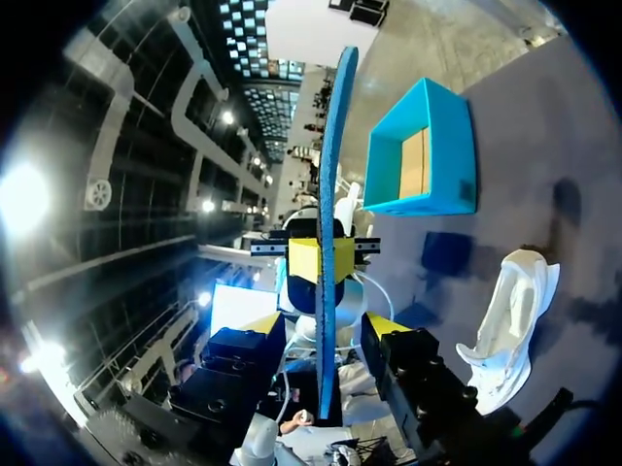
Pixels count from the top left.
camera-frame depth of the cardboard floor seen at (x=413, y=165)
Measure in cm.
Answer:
around 60.8 cm
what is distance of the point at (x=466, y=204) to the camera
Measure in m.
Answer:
around 0.341 m
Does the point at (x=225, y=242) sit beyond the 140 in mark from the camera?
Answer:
yes
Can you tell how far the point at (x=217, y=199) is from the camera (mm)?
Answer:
around 6444 mm
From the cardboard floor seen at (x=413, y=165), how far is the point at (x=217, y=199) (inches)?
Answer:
around 283.9 in
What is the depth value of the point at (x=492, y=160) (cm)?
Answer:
around 29.4 cm
